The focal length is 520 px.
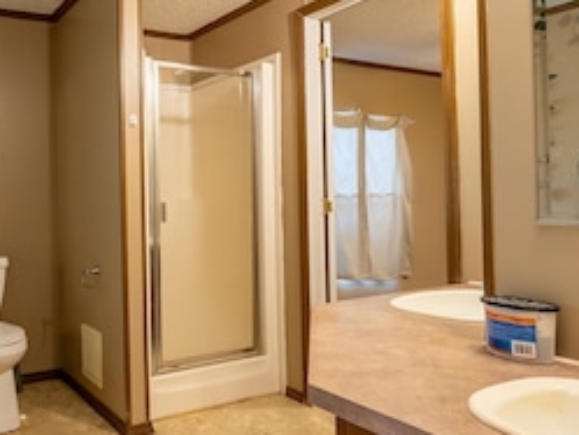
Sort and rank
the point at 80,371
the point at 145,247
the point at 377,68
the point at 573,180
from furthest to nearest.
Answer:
the point at 377,68 > the point at 80,371 > the point at 145,247 > the point at 573,180

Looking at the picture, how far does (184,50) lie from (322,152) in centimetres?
138

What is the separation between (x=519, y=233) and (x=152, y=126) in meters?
1.76

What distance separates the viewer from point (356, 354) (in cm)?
118

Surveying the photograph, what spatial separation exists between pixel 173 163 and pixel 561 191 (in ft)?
6.53

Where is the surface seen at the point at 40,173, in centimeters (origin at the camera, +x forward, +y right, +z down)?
(292, -155, -28)

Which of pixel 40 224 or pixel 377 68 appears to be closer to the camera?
pixel 40 224

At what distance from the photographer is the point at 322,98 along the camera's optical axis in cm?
288

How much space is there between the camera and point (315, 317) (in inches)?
61.0

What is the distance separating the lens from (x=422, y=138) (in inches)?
197

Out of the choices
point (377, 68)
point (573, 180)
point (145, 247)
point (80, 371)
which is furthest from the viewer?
point (377, 68)

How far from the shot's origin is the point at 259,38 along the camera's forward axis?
303 cm

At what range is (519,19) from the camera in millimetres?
1246

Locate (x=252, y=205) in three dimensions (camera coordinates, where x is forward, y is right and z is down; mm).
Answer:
(2996, -256, -71)

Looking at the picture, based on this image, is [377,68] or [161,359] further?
[377,68]

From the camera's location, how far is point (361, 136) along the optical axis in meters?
4.59

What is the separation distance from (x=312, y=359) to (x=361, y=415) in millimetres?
254

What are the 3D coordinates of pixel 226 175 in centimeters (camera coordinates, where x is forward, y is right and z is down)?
(299, -40, -25)

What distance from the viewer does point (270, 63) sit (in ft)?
9.57

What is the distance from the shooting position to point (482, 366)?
1.15m

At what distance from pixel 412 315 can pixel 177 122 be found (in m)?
1.74

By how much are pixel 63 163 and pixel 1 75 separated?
663 millimetres
